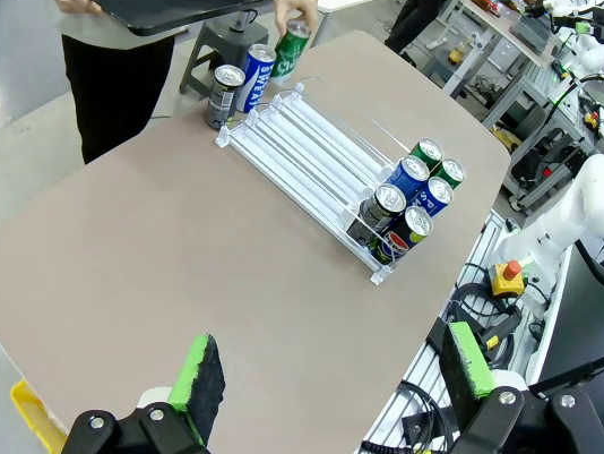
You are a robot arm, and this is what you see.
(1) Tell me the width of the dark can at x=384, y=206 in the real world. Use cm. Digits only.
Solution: 4.9
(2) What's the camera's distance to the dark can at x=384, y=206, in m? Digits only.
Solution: 0.601
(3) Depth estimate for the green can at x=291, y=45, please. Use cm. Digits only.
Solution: 73.1
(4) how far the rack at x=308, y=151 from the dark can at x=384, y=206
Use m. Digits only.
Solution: 0.231
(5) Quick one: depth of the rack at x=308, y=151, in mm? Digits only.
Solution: 770
